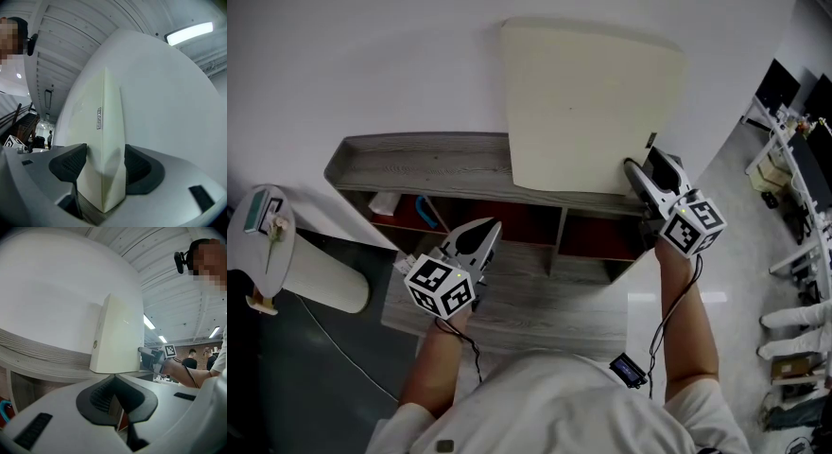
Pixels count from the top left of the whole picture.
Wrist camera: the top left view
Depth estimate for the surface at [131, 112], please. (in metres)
The depth is 0.190 metres.

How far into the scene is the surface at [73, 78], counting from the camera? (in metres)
It's about 1.578 metres away.

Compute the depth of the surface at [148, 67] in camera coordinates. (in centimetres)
Roughly 18.6 centimetres from the viewpoint.

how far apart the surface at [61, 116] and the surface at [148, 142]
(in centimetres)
Close to 200.1 centimetres.

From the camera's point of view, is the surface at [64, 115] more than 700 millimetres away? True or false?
True.

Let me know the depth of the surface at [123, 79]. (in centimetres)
Its depth is about 25.3 centimetres.

